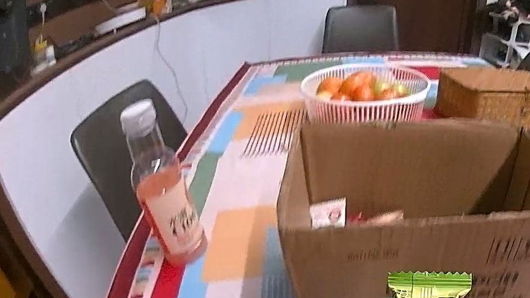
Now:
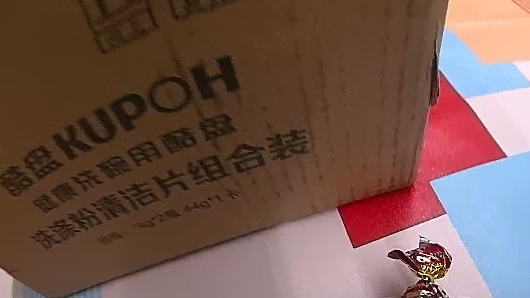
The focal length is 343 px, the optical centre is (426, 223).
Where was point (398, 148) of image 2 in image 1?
out of view
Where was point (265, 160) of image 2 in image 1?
out of view
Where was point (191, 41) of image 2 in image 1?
[512, 265]
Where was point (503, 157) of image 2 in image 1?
out of view
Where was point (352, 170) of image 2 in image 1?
out of view
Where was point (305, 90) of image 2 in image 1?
out of view
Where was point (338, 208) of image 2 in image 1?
out of view
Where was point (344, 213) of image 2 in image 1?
out of view
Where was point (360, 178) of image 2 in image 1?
out of view
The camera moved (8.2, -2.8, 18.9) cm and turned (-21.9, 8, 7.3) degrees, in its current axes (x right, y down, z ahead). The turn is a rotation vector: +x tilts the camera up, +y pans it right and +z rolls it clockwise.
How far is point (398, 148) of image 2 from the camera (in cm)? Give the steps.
Same point in image 1: out of view, so can't triangulate
Estimated depth ≈ 13.3 cm
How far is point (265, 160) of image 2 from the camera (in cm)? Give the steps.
Same point in image 1: out of view, so can't triangulate
Estimated depth ≈ 10.7 cm
